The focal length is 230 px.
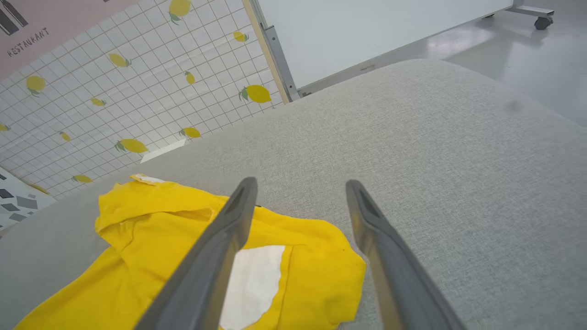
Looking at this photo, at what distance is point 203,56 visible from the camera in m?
0.78

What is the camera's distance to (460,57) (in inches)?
39.93

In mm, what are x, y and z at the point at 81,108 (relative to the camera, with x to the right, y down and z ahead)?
(-792, -203, 810)

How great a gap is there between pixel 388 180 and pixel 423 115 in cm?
12.1

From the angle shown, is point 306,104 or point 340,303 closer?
point 340,303

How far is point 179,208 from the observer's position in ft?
0.85

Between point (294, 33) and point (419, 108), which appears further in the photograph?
point (294, 33)

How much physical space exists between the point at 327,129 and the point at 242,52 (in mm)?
614

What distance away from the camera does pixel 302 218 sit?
239 millimetres

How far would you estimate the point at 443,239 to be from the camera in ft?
0.62

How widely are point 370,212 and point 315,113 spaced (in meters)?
0.30

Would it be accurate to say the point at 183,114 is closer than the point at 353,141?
No

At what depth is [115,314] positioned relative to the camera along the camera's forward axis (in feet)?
0.71

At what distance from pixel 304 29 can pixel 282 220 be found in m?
0.94

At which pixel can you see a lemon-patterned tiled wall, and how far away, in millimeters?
[114,91], 795 millimeters

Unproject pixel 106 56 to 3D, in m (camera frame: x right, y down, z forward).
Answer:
(-0.620, -0.354, 0.721)

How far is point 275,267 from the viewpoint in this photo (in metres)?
0.18

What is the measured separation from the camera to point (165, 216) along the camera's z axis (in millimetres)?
256
